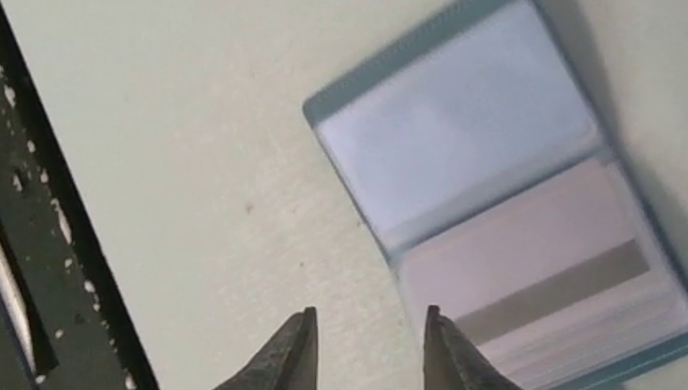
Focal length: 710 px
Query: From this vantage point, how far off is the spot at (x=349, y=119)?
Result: Around 28.5 cm.
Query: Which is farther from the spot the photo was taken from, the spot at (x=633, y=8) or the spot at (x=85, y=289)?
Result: The spot at (x=85, y=289).
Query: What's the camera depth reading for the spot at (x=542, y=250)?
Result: Around 26.4 cm.
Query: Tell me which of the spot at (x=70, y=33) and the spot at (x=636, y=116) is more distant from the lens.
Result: The spot at (x=70, y=33).
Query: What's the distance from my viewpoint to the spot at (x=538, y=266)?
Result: Around 26.4 cm.
